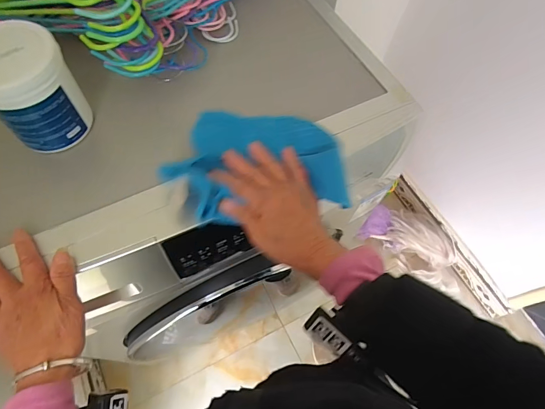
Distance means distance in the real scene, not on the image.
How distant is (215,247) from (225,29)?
1.082ft

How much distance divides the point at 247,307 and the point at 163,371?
1.015 feet

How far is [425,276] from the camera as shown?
1.20 m

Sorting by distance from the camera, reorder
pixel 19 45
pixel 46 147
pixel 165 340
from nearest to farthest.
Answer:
pixel 19 45
pixel 46 147
pixel 165 340

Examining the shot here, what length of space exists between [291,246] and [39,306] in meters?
0.24

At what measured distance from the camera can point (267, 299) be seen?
108.7cm

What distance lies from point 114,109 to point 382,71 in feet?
1.24

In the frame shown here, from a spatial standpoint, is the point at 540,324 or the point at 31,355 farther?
the point at 540,324

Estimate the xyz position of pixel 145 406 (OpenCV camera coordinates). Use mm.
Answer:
(-367, 577, 1005)

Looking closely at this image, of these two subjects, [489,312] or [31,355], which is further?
[489,312]

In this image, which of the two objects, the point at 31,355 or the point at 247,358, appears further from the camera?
the point at 247,358

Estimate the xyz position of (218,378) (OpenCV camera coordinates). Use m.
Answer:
(-0.163, 0.520, 1.062)

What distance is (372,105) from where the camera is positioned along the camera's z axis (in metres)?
0.47

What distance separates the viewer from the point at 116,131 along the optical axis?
47.5 centimetres

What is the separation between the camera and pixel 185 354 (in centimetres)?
103.1

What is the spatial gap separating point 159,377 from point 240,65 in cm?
90.9

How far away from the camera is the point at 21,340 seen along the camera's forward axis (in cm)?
31.1

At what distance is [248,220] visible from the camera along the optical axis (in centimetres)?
36.8

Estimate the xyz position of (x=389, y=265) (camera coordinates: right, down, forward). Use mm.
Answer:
(392, 205, 1234)

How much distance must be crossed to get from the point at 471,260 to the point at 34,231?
46.97 inches

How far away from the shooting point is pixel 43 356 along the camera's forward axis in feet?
1.00

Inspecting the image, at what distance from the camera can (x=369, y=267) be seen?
0.33 meters

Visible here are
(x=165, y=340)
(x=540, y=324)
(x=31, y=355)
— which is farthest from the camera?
(x=540, y=324)
